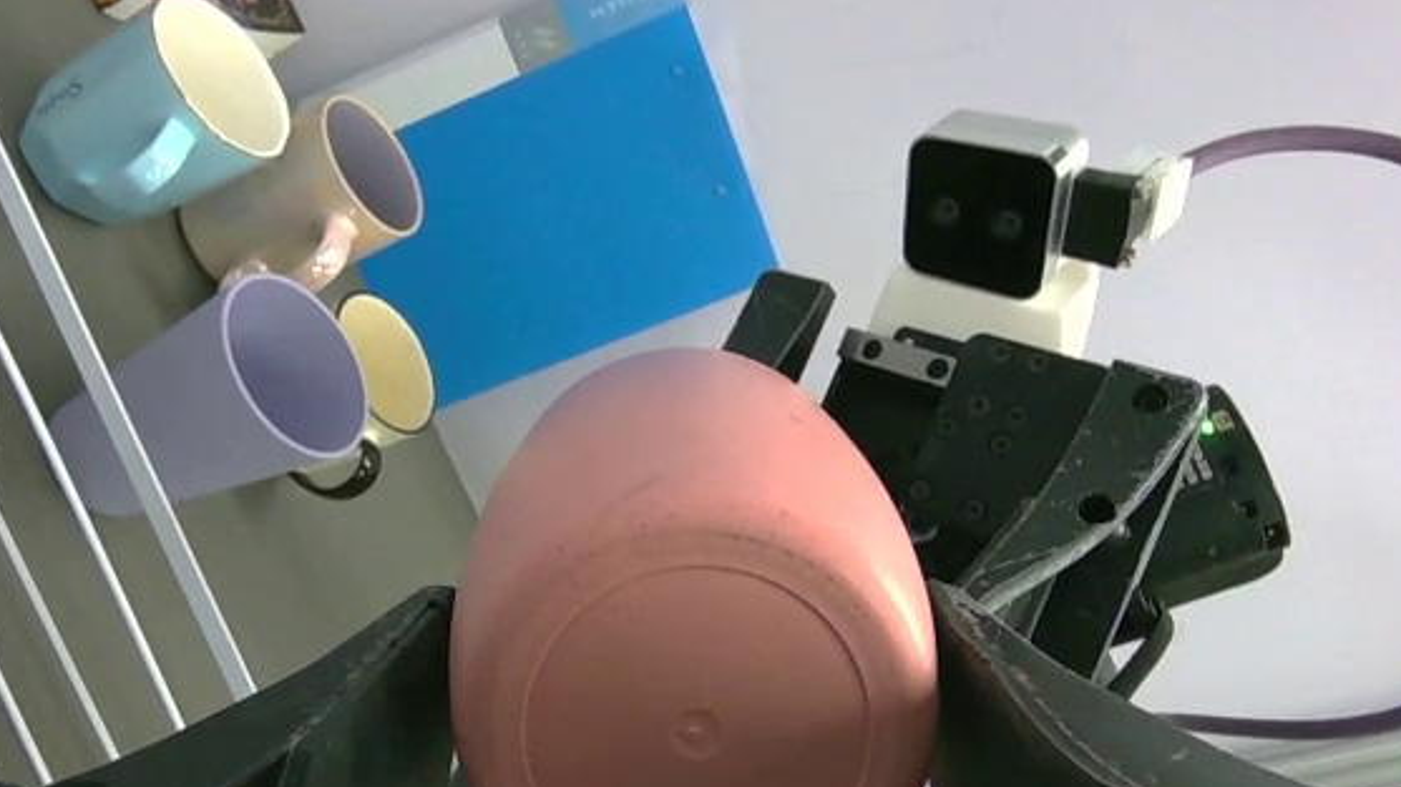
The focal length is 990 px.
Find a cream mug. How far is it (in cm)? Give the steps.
Location: (325, 204)
Edges: (202, 264), (401, 145)
Apparent size = √((401 - 202)² + (264 - 145)²) = 232 px
True size ≈ 13.7 cm
Depth = focal length · true size / apparent size = 990 · 13.7 / 232 = 58.5 cm
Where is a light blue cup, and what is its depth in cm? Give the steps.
Location: (169, 109)
Edges: (31, 170), (263, 54)
Apparent size = √((263 - 31)² + (170 - 54)²) = 259 px
True size ≈ 12.7 cm
Depth = focal length · true size / apparent size = 990 · 12.7 / 259 = 48.5 cm
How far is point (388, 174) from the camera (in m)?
0.59
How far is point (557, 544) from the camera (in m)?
0.10
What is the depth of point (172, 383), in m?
0.41
